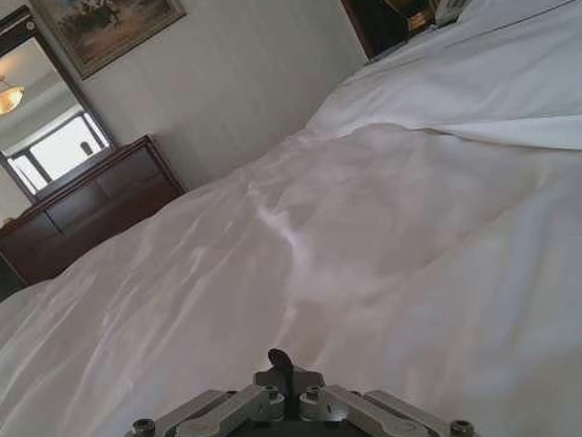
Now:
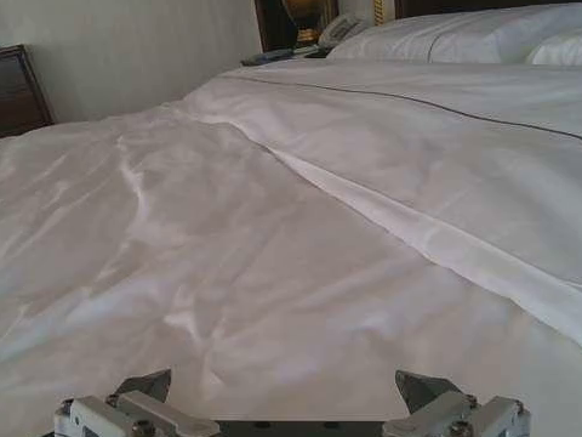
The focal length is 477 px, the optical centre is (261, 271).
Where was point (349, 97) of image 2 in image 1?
[551, 16]
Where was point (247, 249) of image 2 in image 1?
[507, 276]
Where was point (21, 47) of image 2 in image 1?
[146, 137]
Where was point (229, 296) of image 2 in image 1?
[521, 379]
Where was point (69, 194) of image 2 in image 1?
[208, 260]
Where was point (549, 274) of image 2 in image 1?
out of view
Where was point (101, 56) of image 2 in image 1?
[216, 122]
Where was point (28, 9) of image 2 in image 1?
[145, 102]
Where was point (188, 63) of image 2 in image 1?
[298, 100]
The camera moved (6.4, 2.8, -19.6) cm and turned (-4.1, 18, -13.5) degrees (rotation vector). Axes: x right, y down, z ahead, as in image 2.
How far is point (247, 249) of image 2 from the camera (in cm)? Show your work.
Same point in image 1: (507, 276)
Lens distortion: small
With the camera's turn undone = (507, 276) rotated by (4.1, -18, 13.5) degrees = (337, 278)
Disparity in x = 337 - 247 = 90 px
Pixels from centre = 337 - 261 = 76 px
Depth = (focal length × move right - pixels from centre × move ahead) / disparity = (477 × 6.4 - 76 × (-19.6)) / 90 = (3052.8 - (-1489.6)) / 90 = 4542.4 / 90 = 50.5 cm
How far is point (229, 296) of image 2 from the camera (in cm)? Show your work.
Same point in image 1: (521, 379)
Lens distortion: small
With the camera's turn undone = (521, 379) rotated by (4.1, -18, 13.5) degrees = (325, 369)
Disparity in x = 325 - 229 = 96 px
Pixels from centre = 325 - 261 = 64 px
Depth = (focal length × move right - pixels from centre × move ahead) / disparity = (477 × 6.4 - 64 × (-19.6)) / 96 = (3052.8 - (-1254.4)) / 96 = 4307.2 / 96 = 44.9 cm
